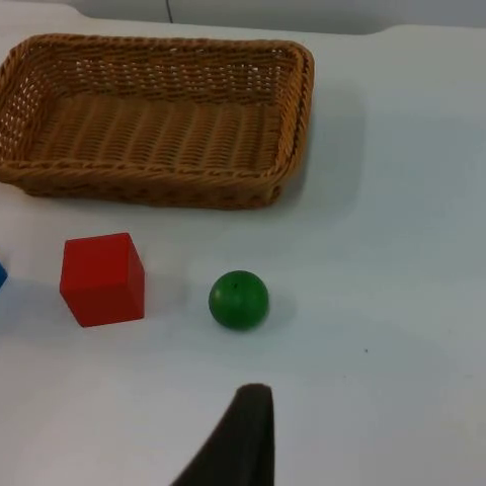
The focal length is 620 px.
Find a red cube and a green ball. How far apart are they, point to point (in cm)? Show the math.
Red cube: at (102, 277), depth ~ 43.5 cm
Green ball: at (239, 301), depth ~ 43.7 cm
Difference across the image ~ 9.7 cm
Depth difference = 43.7 - 43.5 = 0.2 cm
Straight-line distance = sqrt(difference across the image**2 + depth difference**2) = sqrt(9.7**2 + 0.2**2) = 9.7 cm
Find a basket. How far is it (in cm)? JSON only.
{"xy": [156, 122], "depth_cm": 60.6}
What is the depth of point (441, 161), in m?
0.57
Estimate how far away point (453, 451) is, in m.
0.39
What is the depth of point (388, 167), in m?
0.57
